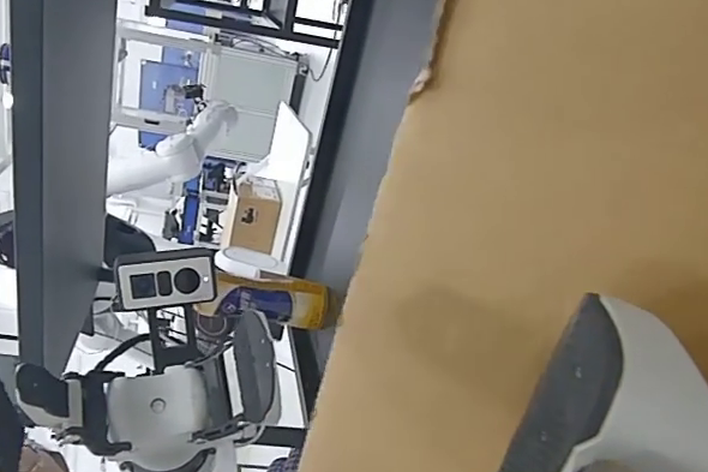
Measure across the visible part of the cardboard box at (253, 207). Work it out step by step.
Physical size: about 21.4 cm
Edges: (246, 248), (258, 179)
Size in pixels = sqrt((258 - 246)^2 + (248 - 179)^2) = 70 px
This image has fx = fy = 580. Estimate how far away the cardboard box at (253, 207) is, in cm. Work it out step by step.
Depth = focal length * physical size / size in pixels = 580 * 21.4 / 70 = 177.3 cm
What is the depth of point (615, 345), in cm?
8.4
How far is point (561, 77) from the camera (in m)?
0.11
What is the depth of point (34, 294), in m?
0.53
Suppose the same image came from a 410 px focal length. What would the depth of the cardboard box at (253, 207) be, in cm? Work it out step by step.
Depth = focal length * physical size / size in pixels = 410 * 21.4 / 70 = 125.3 cm
